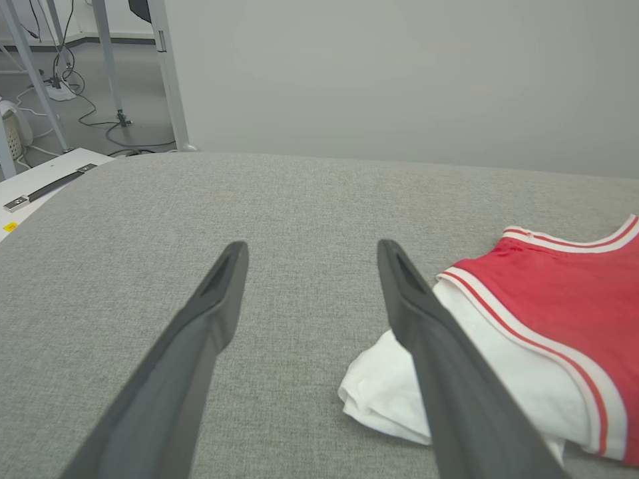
What distance separates the surface at (538, 158) from the camera in inches? Reply in plain English.
It's roughly 23.2 in from the lens.
How much more depth does the surface at (180, 244) have than the surface at (638, 397) in inches? Reply in plain English.
About 3.1 in further away.
What is the distance between the camera and the surface at (506, 151) in inches? Reply in plain English.
The depth is 23.0 in.
Using depth, how far is the surface at (380, 386) from the surface at (152, 330) in inches? Reply in plain English.
Roughly 5.3 in.
Along the viewing direction, how far away is the surface at (152, 330) in inches? Reply in plain English.
Close to 7.5 in.
Distance from the surface at (180, 244) to the surface at (134, 290) in inches? Reply in plain English.
Close to 1.9 in.
What depth does the camera see the surface at (380, 386) at in inches? Reply in plain English.
Close to 6.4 in.
What distance separates the surface at (134, 290) from the camera in inches? Reply in plain English.
I'd say 8.3 in.
